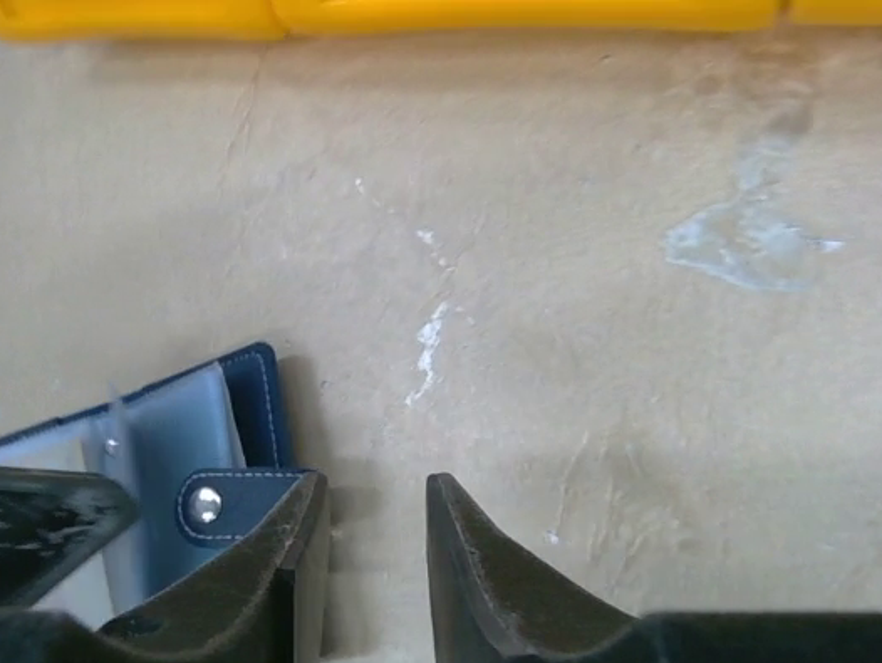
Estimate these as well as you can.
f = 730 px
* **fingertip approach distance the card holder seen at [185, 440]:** 0.052 meters.
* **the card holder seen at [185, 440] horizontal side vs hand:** Left.
